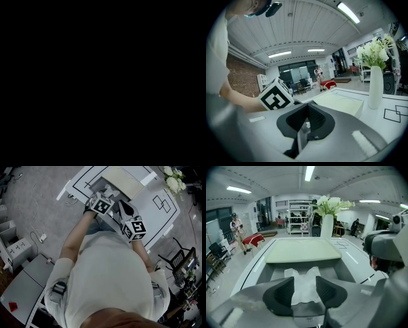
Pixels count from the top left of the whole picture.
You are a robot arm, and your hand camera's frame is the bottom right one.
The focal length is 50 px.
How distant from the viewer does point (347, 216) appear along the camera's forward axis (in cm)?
412.8

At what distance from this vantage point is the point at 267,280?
0.121m

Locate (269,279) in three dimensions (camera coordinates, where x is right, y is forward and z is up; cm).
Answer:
(-11.9, 12.8, -10.3)

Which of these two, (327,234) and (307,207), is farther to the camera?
(307,207)

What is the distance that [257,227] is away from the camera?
3.296 meters

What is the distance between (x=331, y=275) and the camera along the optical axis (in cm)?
16.7

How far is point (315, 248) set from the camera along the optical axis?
0.614ft

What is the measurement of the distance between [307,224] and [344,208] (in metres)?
5.191

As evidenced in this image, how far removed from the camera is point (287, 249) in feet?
0.561

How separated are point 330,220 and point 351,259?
0.249 m

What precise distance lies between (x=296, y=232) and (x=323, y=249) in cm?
335.5

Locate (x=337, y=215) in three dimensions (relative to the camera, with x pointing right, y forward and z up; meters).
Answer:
(3.240, 4.793, 3.323)

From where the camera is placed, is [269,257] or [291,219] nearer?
[269,257]

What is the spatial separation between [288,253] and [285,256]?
18mm

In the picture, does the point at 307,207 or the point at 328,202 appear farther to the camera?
the point at 307,207

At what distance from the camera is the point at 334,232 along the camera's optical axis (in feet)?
8.765

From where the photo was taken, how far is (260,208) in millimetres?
3242
